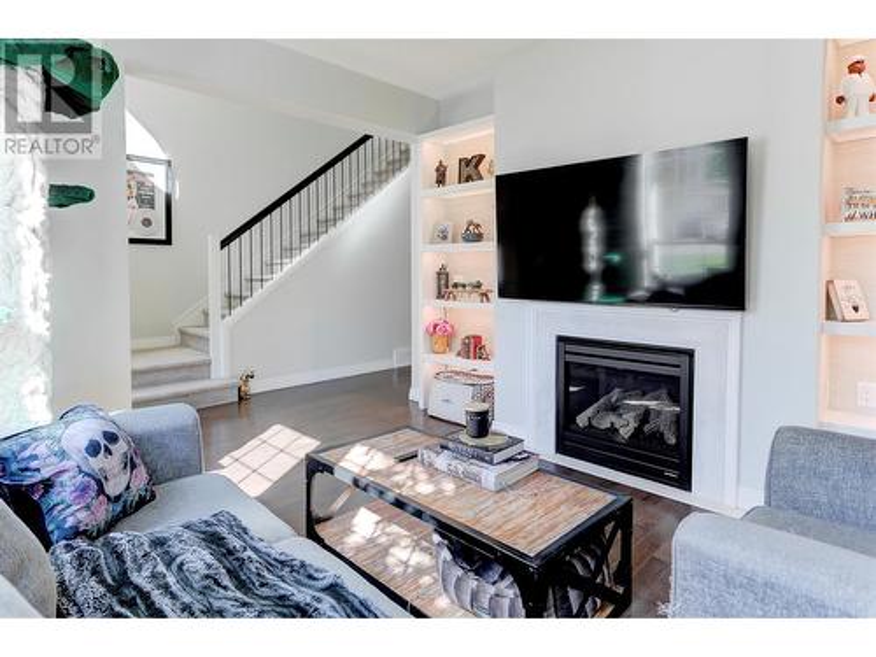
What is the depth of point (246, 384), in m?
4.902
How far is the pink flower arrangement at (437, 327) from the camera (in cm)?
453.9
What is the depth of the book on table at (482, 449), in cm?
197.2
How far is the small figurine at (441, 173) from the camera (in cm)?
446.9
